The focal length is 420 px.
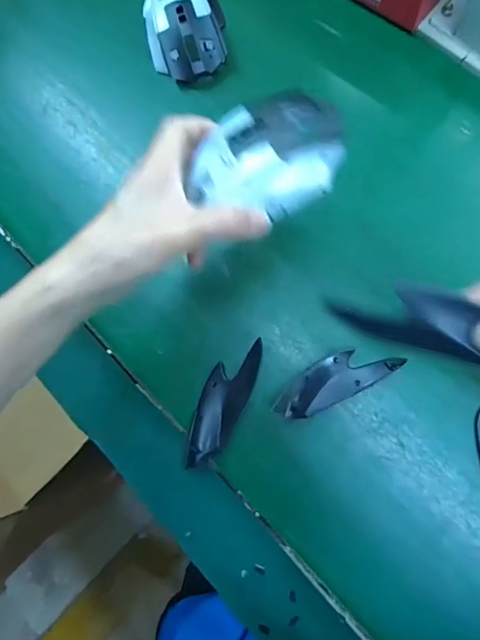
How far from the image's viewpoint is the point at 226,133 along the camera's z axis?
0.235m

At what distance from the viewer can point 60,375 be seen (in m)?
0.336

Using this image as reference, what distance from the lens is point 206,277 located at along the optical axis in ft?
1.180

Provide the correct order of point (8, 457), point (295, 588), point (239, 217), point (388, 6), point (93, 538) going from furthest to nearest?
point (93, 538), point (8, 457), point (388, 6), point (295, 588), point (239, 217)

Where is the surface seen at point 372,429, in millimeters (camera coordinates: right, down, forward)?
(100, 80, 314)

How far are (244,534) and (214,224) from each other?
22.5cm

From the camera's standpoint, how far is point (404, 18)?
33.6cm

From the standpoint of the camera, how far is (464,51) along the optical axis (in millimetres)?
340

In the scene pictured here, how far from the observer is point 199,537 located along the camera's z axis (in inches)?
12.58

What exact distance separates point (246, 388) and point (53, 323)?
0.485 feet

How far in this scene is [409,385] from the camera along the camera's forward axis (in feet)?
1.005

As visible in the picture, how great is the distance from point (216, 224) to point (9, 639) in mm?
1288

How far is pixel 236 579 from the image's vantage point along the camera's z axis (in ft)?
1.023

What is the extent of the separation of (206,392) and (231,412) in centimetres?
2.4

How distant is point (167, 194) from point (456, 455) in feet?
0.884

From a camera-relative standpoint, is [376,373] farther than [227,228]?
Yes

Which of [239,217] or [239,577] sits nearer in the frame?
[239,217]

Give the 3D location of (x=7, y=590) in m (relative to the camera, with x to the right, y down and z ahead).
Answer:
(-0.532, 0.617, 1.112)

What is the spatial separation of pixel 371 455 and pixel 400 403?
45mm

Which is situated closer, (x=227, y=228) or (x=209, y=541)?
(x=227, y=228)

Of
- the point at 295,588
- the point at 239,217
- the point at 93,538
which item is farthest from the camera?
the point at 93,538

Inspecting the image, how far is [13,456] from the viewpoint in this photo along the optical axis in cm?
52.7

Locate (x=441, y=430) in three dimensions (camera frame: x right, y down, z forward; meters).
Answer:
(0.150, 0.080, 0.305)
